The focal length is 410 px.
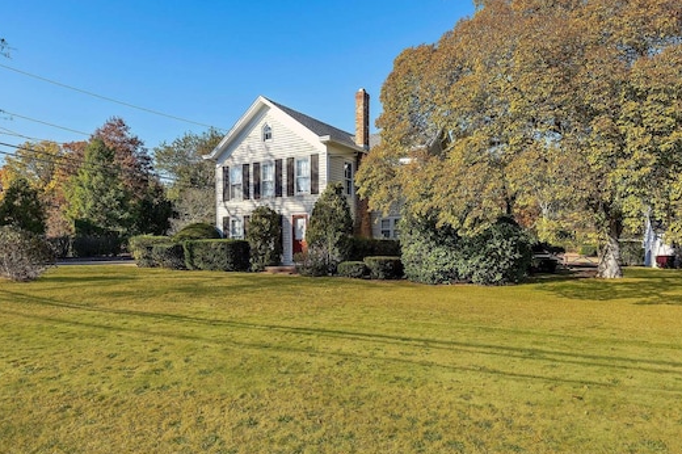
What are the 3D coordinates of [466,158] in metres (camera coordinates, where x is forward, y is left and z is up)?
(12.37, -3.65, 2.01)

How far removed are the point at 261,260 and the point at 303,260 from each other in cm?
274

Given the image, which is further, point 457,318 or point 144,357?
point 457,318

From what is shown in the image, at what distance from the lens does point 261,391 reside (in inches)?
172

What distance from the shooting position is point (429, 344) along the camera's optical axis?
6407 mm

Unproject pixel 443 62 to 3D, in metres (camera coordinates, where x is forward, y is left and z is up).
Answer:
(13.49, -3.25, 5.24)

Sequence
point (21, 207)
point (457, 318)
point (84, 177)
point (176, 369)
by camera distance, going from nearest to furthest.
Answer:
point (176, 369), point (457, 318), point (21, 207), point (84, 177)

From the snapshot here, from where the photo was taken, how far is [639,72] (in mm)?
9944

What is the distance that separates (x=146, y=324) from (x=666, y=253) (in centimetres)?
2751

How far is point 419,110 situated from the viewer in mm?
15084

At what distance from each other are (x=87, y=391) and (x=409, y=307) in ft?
22.8

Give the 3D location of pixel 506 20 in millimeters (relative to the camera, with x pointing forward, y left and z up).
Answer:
(12256, -4731, 5914)

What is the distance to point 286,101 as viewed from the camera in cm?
2527

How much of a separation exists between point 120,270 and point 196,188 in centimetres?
2201

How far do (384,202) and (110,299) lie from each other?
10496 millimetres

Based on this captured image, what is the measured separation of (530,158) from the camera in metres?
11.1

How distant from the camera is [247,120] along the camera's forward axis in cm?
2226

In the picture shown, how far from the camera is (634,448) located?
3389mm

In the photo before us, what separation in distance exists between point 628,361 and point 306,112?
22535mm

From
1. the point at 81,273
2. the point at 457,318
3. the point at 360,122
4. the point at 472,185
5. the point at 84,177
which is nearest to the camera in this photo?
the point at 457,318

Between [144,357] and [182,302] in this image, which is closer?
[144,357]

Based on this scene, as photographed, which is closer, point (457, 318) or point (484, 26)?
point (457, 318)

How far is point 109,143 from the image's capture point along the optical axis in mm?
43766
